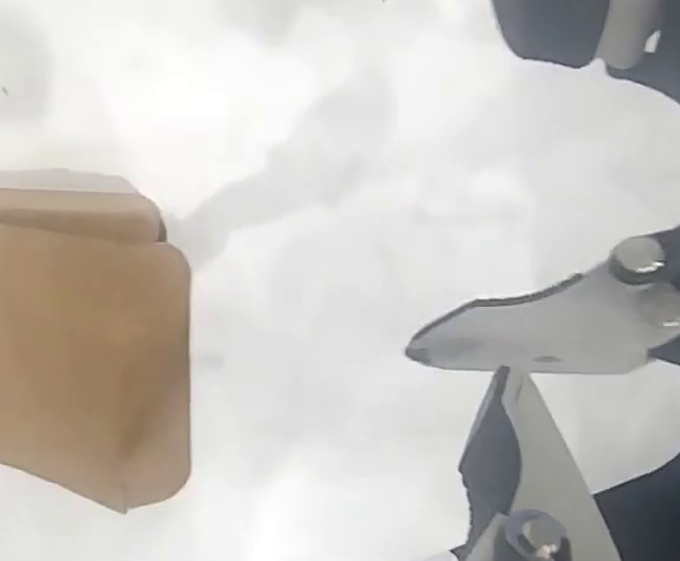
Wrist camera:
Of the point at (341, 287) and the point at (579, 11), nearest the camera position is the point at (579, 11).
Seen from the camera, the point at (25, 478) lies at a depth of 264 millimetres.
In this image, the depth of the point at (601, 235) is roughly 370 millimetres.
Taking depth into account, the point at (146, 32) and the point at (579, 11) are 161 millimetres apart.
